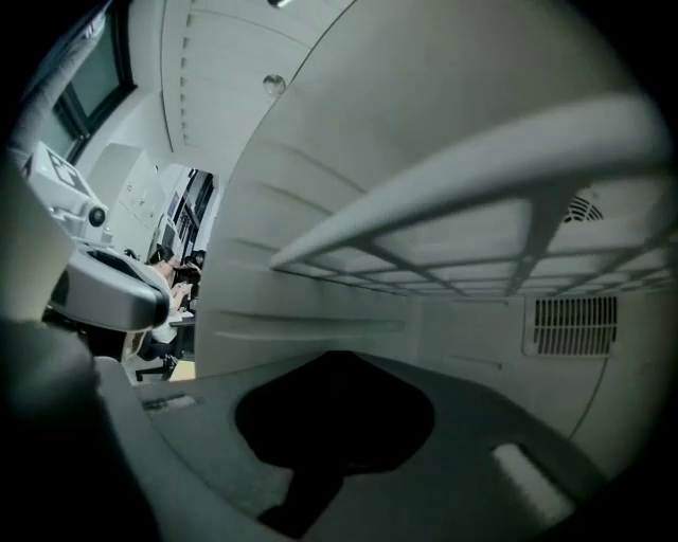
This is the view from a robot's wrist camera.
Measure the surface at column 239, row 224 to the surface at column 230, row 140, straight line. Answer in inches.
approximately 109.8 in
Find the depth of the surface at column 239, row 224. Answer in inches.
approximately 3.1 in
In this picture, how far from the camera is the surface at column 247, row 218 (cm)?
approximately 8.2 cm
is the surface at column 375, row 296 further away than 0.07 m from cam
yes
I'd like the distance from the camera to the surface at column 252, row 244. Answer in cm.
approximately 8.4 cm
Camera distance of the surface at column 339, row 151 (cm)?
approximately 12.3 cm
